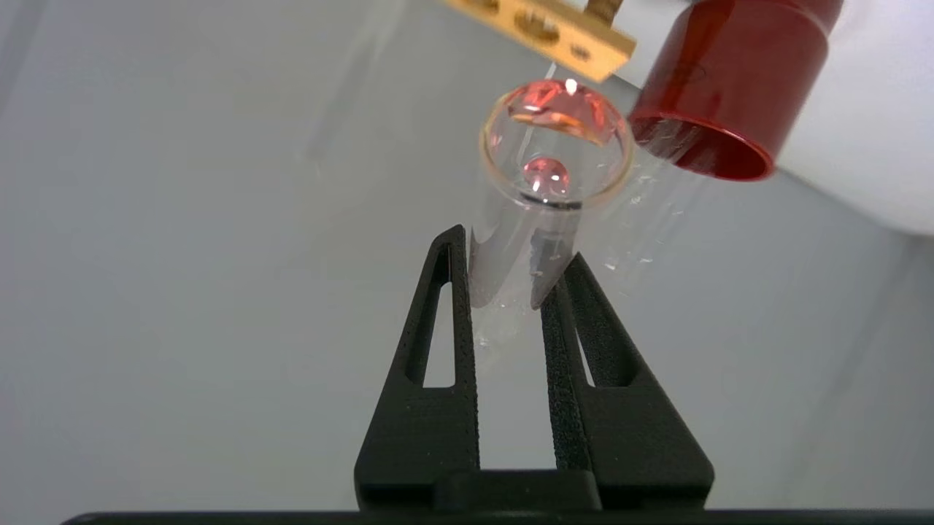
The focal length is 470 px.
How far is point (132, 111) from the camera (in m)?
0.386
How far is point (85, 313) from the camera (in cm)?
40.4
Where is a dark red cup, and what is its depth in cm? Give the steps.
Location: (722, 95)
Endpoints: (667, 39), (803, 104)
Size in pixels = √((803 - 667)² + (104 - 39)²) = 151 px
True size ≈ 7.4 cm
Depth = focal length · true size / size in pixels = 470 · 7.4 / 151 = 23.0 cm
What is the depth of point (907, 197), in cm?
40.2
